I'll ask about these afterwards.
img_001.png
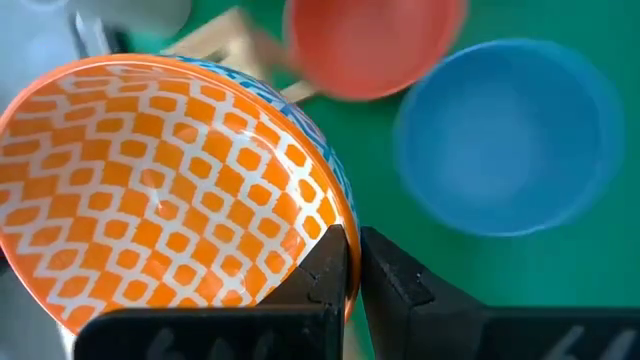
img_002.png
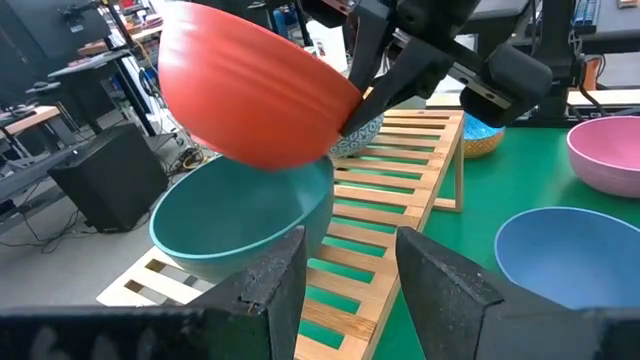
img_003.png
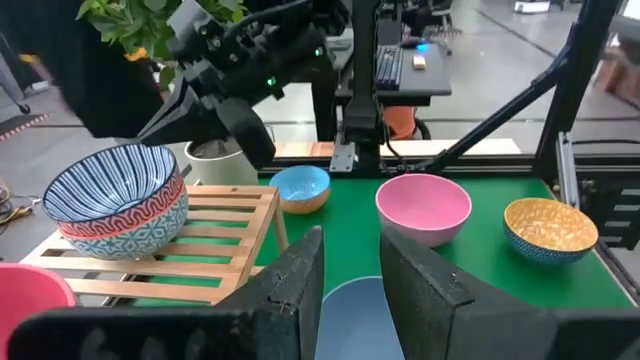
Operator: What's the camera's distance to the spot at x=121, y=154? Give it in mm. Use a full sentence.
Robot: The image puts the spot at x=121, y=154 at a depth of 358 millimetres.
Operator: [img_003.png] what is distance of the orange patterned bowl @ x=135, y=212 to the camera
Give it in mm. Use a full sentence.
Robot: The estimated depth of the orange patterned bowl @ x=135, y=212 from the camera is 287 millimetres.
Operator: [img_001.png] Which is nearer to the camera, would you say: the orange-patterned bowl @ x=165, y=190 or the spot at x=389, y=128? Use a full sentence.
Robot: The orange-patterned bowl @ x=165, y=190 and the spot at x=389, y=128 differ in depth, and the closer of them is the orange-patterned bowl @ x=165, y=190.
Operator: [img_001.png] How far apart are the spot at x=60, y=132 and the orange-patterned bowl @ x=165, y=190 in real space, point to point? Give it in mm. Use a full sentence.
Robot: The real-world distance between the spot at x=60, y=132 and the orange-patterned bowl @ x=165, y=190 is approximately 44 millimetres.
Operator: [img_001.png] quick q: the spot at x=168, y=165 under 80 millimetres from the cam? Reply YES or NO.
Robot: NO.
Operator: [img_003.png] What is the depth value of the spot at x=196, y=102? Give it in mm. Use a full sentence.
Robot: The spot at x=196, y=102 has a depth from the camera of 301 millimetres.
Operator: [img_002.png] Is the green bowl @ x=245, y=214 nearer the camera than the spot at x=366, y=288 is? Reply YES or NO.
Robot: NO.
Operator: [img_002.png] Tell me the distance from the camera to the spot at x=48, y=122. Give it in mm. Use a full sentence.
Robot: The distance between the lens and the spot at x=48, y=122 is 2237 millimetres.
